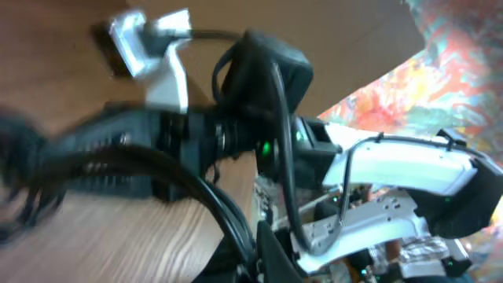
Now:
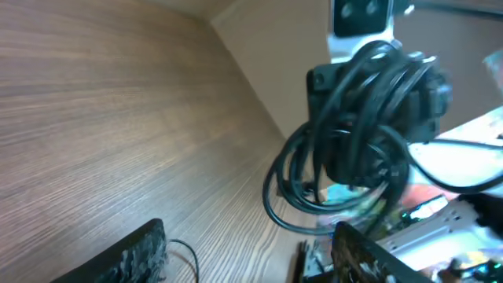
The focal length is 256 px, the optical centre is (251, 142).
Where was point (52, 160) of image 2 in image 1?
out of view
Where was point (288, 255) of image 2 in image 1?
[214, 242]
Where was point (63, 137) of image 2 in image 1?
out of view
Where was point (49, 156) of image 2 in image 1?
out of view
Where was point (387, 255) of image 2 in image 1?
on the gripper
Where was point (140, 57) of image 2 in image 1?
out of view
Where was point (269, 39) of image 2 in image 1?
out of view
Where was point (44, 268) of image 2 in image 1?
out of view
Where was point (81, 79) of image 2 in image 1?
out of view
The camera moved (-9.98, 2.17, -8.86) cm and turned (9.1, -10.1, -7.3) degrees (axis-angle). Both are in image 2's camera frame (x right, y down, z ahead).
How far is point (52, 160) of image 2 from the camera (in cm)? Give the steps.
Match in image 1: out of view, so can't triangulate
Depth ≈ 27.4 cm
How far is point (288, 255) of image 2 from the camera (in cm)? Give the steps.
Match in image 1: (214, 242)
Lens distortion: small
Without the rotation = (214, 242) rotated by (-9.1, 10.1, 7.3) degrees = (242, 287)
Shift in x = 242 - 288 = -46 px
Pixels from centre = 242 - 251 = -9 px
Depth = (focal length * move right - pixels from centre * move ahead) / shift = (256 * (-9.98) - (-9) * (-8.86)) / (-46) = (-2554.88 - 79.74) / (-46) = -2634.62 / (-46) = 57.3 cm
